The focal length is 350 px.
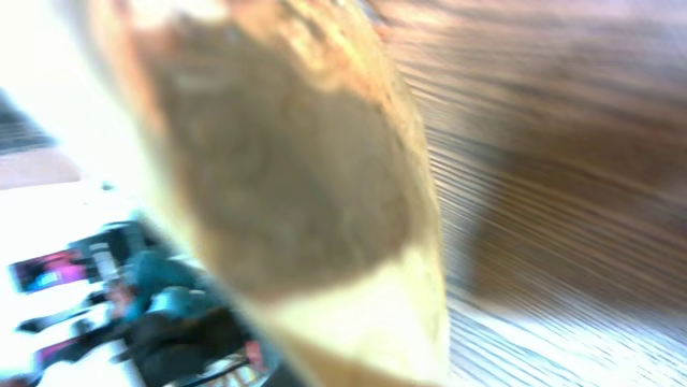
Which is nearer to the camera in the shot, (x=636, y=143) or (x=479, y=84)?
(x=636, y=143)

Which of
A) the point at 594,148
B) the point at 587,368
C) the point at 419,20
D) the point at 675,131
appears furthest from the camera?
the point at 419,20

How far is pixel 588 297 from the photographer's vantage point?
0.558ft

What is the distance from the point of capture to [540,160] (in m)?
0.174

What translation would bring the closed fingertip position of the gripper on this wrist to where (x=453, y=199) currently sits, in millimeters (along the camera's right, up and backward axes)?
(71, 30, -122)

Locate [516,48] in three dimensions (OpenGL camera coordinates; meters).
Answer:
(0.087, 0.071, -0.171)

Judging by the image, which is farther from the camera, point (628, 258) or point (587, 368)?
point (587, 368)

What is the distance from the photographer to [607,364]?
0.558ft

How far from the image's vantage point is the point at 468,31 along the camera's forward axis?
187 millimetres

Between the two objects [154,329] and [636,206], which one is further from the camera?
[154,329]

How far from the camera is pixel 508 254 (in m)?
0.197

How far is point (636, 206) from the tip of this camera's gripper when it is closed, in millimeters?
142

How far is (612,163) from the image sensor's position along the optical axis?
15.2cm

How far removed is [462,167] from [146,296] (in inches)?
80.59

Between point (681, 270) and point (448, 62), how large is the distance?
0.473 feet

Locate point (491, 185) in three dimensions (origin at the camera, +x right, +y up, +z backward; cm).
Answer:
(8.5, 0.4, -19.6)

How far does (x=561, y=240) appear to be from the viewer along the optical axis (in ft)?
0.571

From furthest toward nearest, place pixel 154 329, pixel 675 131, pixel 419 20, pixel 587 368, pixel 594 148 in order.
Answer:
pixel 154 329 > pixel 419 20 > pixel 587 368 > pixel 594 148 > pixel 675 131

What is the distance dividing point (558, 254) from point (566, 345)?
51 millimetres

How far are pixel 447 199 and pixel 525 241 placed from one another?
51mm

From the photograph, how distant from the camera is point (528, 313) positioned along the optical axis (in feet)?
0.640

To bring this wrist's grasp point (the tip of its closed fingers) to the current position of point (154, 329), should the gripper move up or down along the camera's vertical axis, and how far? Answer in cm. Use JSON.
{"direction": "down", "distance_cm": 12.5}

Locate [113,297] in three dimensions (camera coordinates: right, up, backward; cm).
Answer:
(-120.9, -55.9, -183.6)

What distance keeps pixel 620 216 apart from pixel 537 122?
0.056m

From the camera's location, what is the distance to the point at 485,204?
0.661 ft

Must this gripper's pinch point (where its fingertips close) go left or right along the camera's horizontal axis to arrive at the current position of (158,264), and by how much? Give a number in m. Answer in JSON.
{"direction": "left", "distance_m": 1.011}
